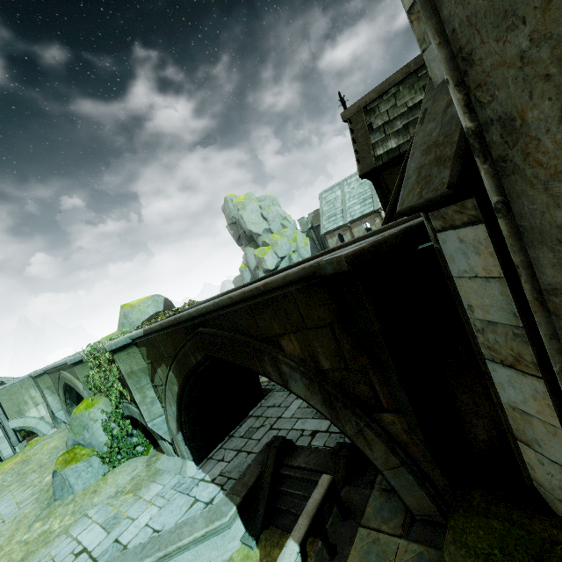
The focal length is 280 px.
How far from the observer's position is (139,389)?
9.74 meters

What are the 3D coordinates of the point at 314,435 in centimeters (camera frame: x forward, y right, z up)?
(858, 103, -470)

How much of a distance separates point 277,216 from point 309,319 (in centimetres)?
4325

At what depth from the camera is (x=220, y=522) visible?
22.4 ft

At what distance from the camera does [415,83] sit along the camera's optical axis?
10.8 m

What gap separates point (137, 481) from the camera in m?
10.2

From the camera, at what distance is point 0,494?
14461 millimetres

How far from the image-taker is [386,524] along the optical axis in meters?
5.15

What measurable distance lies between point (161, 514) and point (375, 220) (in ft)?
113

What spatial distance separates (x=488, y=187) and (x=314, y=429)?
907 cm

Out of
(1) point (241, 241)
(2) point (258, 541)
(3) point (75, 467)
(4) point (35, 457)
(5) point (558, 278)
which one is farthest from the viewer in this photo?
(1) point (241, 241)

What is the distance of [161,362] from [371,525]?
6.88 m

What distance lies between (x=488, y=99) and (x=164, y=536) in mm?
10130

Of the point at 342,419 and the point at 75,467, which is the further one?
the point at 75,467

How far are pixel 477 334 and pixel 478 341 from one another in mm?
106

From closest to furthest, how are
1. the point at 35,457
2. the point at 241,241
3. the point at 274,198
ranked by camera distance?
the point at 35,457, the point at 274,198, the point at 241,241

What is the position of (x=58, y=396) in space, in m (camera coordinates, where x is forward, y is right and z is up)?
(18.84, -14.93, -7.74)

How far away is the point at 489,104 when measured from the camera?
3.97 feet

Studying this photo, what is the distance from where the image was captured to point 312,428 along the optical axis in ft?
29.4

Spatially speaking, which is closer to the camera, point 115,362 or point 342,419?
point 342,419

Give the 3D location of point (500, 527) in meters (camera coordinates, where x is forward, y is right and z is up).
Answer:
(3.43, 2.67, -3.01)

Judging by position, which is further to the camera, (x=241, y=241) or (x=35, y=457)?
(x=241, y=241)

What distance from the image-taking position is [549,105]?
1021 millimetres
